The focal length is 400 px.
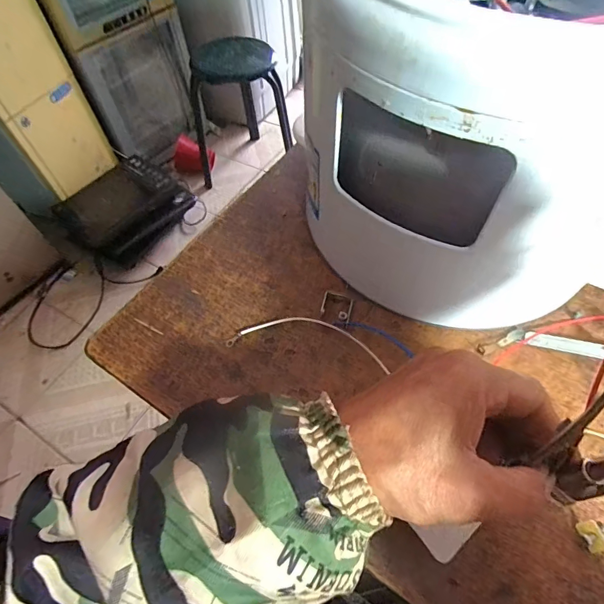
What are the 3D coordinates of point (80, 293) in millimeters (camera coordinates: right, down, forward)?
(-643, -26, 1173)

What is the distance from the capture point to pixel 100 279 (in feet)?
3.970

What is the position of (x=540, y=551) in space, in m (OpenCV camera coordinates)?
(0.140, 0.146, 0.238)

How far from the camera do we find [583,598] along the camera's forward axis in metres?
0.226

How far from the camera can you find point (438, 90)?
0.174 m

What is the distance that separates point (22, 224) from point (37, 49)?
0.408 meters

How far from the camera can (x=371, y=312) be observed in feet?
1.068

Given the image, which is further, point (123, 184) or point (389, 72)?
point (123, 184)

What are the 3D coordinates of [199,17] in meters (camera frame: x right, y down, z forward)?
(-0.332, -0.921, 1.311)

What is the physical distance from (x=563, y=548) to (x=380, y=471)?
14.4cm

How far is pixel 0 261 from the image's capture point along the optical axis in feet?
3.275

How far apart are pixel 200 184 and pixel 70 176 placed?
42.9cm

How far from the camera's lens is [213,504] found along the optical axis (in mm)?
191

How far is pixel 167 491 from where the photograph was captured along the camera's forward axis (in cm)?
19.5

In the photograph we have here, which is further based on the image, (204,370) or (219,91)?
(219,91)

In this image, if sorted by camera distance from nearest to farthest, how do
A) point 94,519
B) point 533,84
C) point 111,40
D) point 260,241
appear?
point 533,84
point 94,519
point 260,241
point 111,40

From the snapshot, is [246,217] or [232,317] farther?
[246,217]

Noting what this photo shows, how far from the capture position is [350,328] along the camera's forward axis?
31.7 centimetres

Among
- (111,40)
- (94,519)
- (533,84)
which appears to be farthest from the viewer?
(111,40)

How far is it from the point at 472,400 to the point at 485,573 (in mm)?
121

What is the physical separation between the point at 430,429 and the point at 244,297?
18.9 centimetres

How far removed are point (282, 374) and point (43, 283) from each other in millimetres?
1091

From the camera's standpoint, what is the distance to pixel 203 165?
1401 mm
